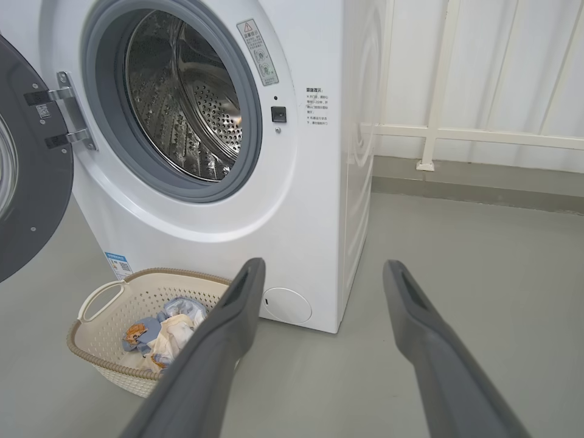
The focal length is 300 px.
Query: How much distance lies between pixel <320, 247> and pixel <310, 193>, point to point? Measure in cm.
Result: Around 9.9 centimetres.
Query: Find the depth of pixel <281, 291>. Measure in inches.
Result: It's 23.2 inches away.
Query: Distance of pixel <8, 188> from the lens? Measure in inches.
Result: That's 18.7 inches.
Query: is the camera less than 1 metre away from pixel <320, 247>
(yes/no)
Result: Yes.
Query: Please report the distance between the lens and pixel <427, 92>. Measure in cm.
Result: Maybe 107.6 centimetres.
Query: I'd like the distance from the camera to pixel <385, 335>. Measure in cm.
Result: I'd estimate 61.9 centimetres.
